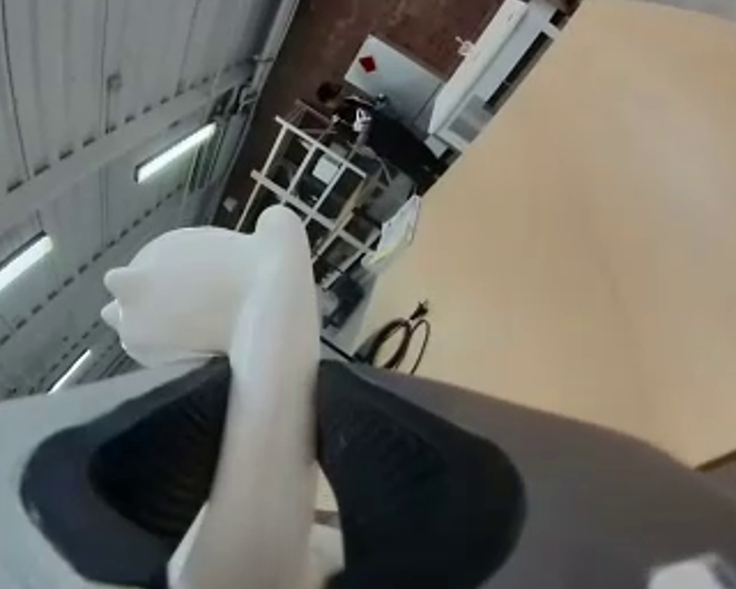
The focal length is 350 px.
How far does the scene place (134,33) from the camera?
4.708 feet

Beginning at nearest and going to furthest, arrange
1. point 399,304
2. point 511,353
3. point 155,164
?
point 511,353 → point 399,304 → point 155,164

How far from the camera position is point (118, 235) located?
10.197 feet

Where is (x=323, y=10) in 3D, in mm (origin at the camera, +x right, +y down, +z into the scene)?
(-297, -2700, 2635)

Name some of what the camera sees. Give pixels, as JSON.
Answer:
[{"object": "soap dish", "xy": [247, 445]}]

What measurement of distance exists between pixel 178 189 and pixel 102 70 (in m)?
2.410

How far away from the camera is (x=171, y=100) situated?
2.354m

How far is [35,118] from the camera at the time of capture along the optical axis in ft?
3.904

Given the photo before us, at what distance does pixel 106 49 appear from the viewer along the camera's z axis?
1325mm

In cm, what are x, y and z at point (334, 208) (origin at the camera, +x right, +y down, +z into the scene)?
(-37.0, -99.6, 401.6)

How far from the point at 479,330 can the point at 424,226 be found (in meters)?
0.525

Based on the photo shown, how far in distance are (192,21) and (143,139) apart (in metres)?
1.031

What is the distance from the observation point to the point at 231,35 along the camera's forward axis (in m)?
2.484

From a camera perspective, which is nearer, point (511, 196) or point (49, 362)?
point (511, 196)

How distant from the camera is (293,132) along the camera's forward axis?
344.6 centimetres

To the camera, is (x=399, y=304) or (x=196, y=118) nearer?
(x=399, y=304)

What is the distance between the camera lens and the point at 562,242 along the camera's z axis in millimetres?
444

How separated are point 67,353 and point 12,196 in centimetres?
310.3
